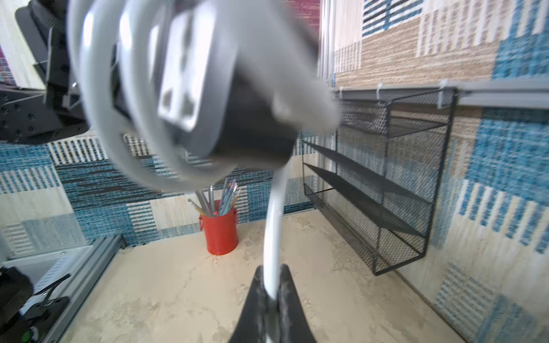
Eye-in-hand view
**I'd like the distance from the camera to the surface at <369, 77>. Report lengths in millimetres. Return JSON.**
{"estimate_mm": 485}

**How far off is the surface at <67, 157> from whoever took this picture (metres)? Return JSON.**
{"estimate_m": 0.552}

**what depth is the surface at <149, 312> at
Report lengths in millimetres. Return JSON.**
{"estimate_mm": 408}

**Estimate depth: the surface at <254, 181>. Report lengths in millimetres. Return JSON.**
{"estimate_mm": 713}

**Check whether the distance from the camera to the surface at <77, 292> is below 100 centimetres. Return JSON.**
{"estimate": true}

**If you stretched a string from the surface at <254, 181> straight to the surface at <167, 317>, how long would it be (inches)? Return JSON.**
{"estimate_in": 16.8}

